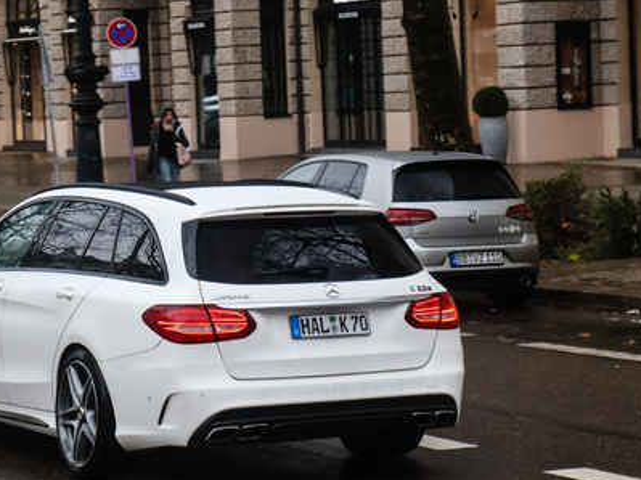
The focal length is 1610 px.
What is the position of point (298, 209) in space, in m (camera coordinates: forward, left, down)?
(7.27, 0.10, -0.14)

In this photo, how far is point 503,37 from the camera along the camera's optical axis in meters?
31.6

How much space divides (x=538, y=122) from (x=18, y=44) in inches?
966

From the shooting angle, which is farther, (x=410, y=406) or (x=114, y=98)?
(x=114, y=98)

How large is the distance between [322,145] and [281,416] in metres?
30.9

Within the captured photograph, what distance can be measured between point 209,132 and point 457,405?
32538 mm

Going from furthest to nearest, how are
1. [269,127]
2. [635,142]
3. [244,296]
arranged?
[269,127] > [635,142] > [244,296]

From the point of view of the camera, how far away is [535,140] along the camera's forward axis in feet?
102

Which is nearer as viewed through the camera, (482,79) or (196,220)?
(196,220)

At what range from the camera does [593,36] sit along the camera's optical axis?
32088mm

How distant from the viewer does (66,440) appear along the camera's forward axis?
7564 millimetres

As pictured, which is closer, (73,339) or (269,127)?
(73,339)

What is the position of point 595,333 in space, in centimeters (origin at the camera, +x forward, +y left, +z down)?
(1255, -212, 72)

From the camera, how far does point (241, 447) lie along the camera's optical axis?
8.25 metres

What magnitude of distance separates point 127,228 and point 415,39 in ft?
33.1

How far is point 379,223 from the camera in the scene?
753 centimetres

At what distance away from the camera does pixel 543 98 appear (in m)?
31.4

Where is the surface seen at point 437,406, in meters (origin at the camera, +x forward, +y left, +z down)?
(7.27, -0.53, 0.75)

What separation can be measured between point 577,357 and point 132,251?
4738 mm

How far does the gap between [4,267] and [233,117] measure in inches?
1148

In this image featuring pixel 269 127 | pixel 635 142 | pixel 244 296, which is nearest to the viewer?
pixel 244 296

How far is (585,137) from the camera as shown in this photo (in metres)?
32.1

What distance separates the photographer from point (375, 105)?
1439 inches
